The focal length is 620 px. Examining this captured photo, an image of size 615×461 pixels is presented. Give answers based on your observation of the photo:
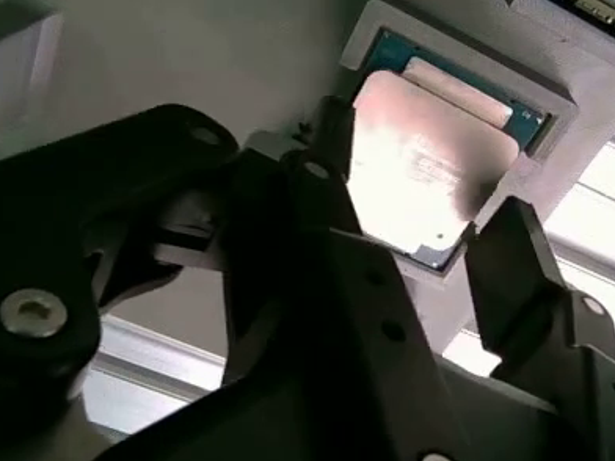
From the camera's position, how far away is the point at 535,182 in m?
0.17

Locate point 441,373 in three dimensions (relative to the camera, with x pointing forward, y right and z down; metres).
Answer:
(0.086, 0.019, 0.020)

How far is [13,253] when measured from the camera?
76mm

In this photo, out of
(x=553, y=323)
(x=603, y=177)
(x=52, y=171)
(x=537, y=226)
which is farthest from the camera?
(x=603, y=177)

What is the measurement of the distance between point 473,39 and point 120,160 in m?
0.09

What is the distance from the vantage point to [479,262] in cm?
15.4

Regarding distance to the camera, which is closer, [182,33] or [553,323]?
[553,323]

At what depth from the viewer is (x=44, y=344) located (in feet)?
0.22

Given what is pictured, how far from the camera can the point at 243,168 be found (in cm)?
11.5

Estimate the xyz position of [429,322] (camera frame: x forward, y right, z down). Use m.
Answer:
(0.201, 0.040, 0.030)

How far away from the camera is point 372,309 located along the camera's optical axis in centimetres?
8.3

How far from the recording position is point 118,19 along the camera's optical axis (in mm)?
161

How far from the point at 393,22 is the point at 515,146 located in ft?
0.14

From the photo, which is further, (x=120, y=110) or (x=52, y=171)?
(x=120, y=110)

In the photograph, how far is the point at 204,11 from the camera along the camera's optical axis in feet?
0.52

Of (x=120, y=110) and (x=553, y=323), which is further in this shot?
(x=120, y=110)

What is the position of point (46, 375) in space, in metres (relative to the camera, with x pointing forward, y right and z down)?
(0.067, -0.026, 0.015)

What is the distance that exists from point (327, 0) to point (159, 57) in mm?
47

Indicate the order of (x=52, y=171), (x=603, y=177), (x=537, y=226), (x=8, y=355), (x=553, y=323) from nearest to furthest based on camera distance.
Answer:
1. (x=8, y=355)
2. (x=52, y=171)
3. (x=553, y=323)
4. (x=537, y=226)
5. (x=603, y=177)

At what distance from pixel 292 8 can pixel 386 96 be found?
0.03 metres

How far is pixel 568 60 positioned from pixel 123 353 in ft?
0.59

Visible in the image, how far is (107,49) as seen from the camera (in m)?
0.17
